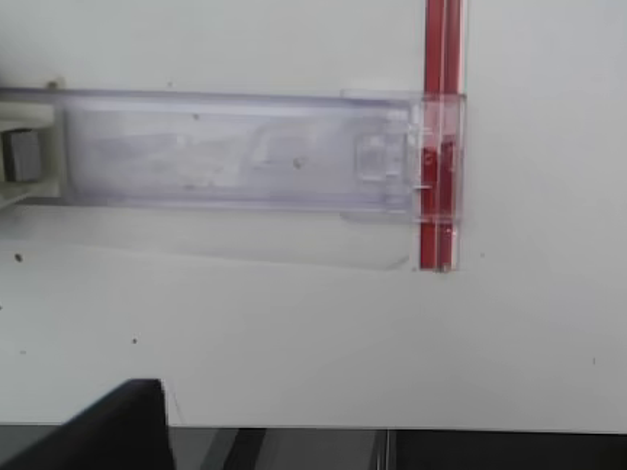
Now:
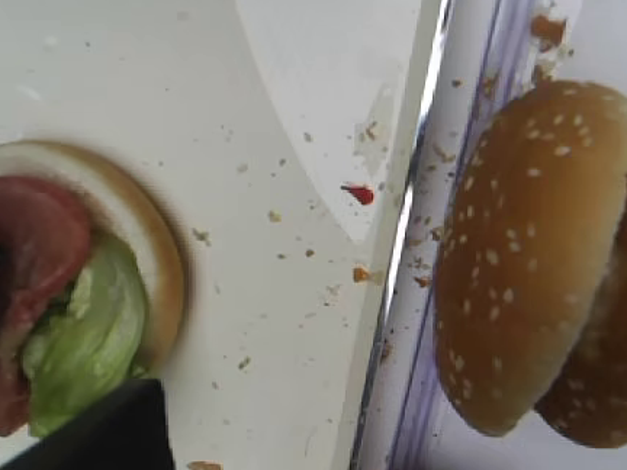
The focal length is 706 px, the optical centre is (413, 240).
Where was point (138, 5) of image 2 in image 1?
out of view
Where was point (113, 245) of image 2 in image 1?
out of view
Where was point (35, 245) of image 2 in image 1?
out of view
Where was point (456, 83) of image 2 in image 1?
out of view
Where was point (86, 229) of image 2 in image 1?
out of view
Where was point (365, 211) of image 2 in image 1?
out of view
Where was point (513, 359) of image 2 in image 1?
out of view
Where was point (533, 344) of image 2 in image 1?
out of view
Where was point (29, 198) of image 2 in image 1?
out of view
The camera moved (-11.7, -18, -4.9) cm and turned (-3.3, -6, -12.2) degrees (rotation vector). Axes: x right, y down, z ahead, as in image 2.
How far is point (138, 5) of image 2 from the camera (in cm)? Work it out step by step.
Match in image 1: out of view, so can't triangulate
Depth: about 22.3 cm
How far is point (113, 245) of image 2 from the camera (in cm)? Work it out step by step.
Match in image 1: out of view, so can't triangulate
Depth: about 22.4 cm
